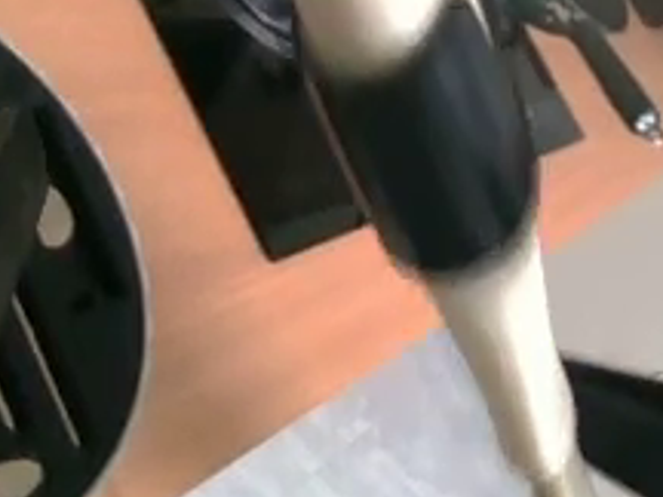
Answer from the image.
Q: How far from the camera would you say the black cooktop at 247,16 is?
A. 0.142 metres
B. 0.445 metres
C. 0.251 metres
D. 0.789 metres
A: D.
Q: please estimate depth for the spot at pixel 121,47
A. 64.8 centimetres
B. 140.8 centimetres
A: A.
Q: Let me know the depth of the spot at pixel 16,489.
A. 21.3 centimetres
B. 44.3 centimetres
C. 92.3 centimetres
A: A.
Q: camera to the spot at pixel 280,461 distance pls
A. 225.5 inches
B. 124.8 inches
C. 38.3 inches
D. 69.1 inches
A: D.
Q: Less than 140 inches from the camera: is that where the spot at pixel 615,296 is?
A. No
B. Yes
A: B.
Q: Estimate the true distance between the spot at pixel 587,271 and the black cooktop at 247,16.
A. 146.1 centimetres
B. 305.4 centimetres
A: A.
